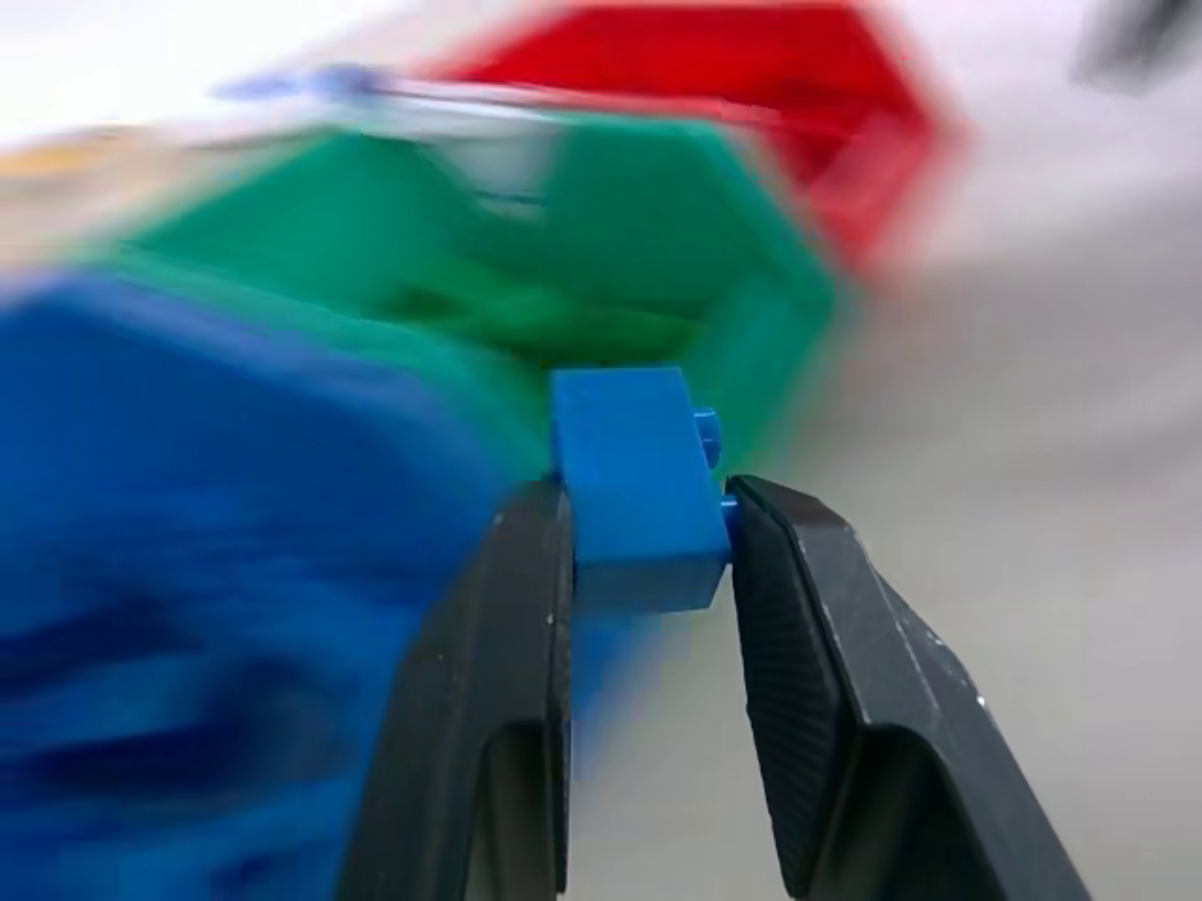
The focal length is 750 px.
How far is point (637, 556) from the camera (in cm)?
8.6
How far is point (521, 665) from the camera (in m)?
0.061
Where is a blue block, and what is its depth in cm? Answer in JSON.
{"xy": [637, 485], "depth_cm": 9.3}
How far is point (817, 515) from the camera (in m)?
0.080
